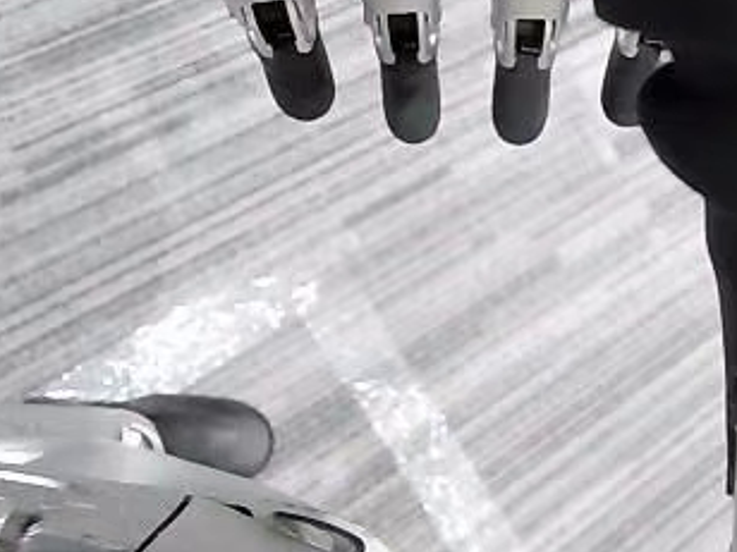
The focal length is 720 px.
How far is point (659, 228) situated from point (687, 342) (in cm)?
11.6

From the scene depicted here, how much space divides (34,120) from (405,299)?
32.9cm

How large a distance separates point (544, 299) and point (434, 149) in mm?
172

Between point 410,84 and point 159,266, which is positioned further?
point 159,266

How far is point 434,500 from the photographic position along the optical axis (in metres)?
0.612

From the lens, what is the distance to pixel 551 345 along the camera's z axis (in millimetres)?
645

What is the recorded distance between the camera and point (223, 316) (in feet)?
2.053

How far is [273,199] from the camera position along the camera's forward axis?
64.6cm

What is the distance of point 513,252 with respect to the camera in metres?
0.658

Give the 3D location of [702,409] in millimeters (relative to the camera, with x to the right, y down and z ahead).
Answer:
(320, 129, 649)

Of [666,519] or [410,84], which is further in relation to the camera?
[666,519]

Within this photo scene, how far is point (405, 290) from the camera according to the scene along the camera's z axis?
64.2 cm

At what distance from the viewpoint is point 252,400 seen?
61.7 centimetres

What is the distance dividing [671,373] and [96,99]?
55.9 centimetres

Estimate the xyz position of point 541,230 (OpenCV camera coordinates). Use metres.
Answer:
(0.164, -0.043, 0.663)

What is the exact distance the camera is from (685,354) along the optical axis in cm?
65.5

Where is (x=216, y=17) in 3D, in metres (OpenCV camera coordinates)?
(-0.127, -0.223, 0.671)

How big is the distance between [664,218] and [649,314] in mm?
98

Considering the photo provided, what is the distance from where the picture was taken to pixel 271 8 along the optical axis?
15.5 cm

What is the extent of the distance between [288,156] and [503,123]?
47.0 cm

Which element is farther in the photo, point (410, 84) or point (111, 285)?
point (111, 285)
